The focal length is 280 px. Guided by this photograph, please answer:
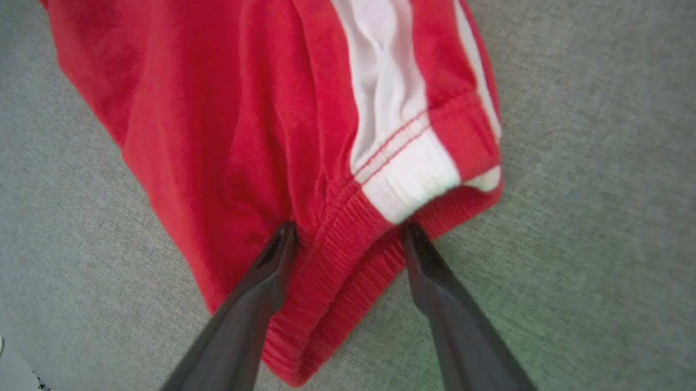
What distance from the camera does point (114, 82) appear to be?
11.3 centimetres

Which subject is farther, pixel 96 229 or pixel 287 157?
pixel 96 229

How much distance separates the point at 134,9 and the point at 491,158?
15.1cm

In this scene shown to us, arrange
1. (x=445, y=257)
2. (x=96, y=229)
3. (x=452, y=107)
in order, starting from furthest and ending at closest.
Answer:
(x=96, y=229) > (x=445, y=257) > (x=452, y=107)

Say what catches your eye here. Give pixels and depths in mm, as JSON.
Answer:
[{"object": "garment", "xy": [216, 106], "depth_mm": 102}]

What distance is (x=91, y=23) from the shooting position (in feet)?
0.375

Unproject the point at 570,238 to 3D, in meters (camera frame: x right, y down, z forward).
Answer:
(0.072, 0.014, 0.088)

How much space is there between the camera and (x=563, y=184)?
8.9cm

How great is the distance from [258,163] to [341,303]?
0.060 metres

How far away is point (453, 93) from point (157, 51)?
10.4 centimetres

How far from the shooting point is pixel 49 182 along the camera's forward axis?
0.139m

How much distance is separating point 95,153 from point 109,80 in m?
0.039

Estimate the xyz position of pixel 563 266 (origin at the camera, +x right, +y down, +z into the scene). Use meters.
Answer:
(0.071, 0.023, 0.088)

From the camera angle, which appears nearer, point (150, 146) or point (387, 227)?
point (387, 227)

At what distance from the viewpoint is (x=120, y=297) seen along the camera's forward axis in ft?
0.425

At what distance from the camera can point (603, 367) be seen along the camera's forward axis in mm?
86

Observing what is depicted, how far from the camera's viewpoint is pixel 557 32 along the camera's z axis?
3.57 inches

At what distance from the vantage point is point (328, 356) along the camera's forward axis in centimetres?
10.5
